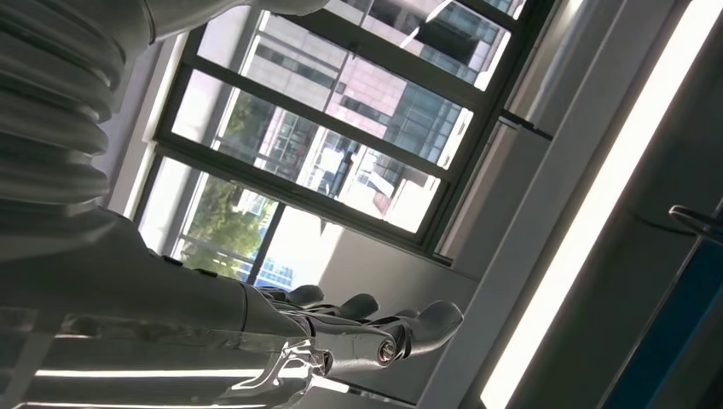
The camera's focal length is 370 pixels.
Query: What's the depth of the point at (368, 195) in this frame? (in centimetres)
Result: 246.4 centimetres
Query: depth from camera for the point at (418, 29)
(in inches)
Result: 91.0 inches
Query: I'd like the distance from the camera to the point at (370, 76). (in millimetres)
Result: 2353 millimetres
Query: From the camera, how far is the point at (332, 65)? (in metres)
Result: 2.337 metres
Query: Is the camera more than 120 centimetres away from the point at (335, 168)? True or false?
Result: true
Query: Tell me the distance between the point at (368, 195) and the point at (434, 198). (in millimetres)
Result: 442 millimetres
